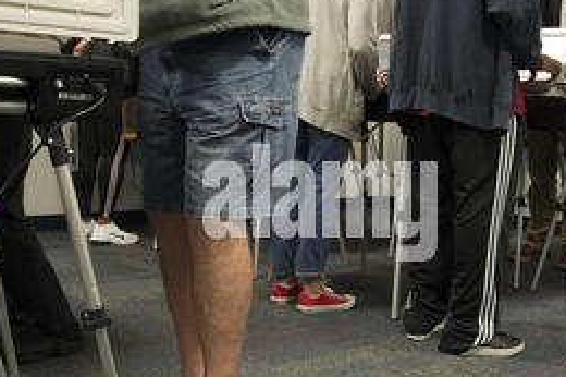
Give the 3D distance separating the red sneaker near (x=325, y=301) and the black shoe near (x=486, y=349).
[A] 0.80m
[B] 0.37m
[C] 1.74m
A

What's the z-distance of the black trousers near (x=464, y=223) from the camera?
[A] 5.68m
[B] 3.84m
B

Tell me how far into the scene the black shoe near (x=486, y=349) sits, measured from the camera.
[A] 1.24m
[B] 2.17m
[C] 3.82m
C

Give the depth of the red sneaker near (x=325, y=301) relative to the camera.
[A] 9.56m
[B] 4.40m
B

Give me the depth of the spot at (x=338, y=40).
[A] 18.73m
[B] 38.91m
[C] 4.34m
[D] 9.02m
C

